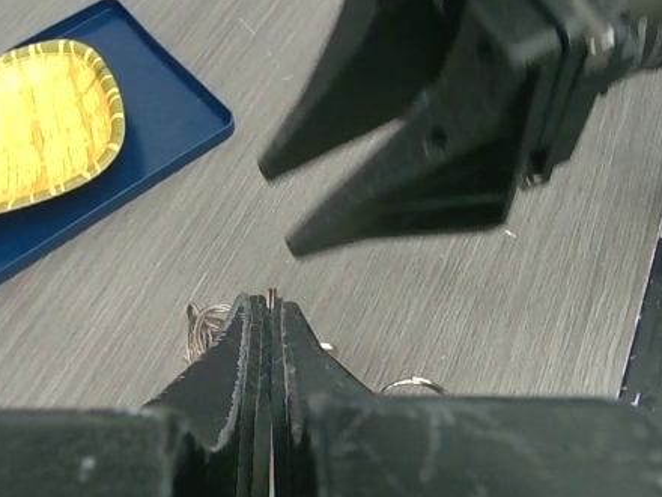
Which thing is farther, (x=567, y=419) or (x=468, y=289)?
(x=468, y=289)

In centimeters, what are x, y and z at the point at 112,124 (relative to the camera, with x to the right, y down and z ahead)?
(-17.4, -9.9, 45.4)

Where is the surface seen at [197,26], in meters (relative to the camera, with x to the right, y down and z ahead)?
(-0.128, -0.214, 0.556)

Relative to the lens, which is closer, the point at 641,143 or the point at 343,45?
the point at 343,45

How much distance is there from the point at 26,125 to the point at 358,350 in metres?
0.338

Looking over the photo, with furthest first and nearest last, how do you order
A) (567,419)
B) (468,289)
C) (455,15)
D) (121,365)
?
(468,289) > (121,365) > (455,15) > (567,419)

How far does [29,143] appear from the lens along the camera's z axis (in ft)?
1.559

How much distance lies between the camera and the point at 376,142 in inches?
18.91

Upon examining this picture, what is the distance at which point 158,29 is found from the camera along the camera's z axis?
554mm

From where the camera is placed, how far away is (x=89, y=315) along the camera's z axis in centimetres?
40.8

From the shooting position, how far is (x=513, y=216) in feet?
1.484

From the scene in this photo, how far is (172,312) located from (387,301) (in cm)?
15.1

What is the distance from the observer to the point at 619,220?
0.451 m

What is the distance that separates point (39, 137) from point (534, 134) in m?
0.436

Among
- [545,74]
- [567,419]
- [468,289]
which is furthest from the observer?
[468,289]

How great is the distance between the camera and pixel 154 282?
422 millimetres

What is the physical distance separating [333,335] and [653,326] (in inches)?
8.39

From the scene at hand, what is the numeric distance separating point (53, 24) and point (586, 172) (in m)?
0.488

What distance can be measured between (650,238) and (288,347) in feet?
1.354

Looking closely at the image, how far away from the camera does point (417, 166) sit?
0.181 m

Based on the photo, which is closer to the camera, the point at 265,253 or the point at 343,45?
the point at 343,45

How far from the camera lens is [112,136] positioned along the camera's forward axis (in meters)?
0.447

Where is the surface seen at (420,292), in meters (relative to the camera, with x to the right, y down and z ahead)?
(0.062, 0.031, 0.420)
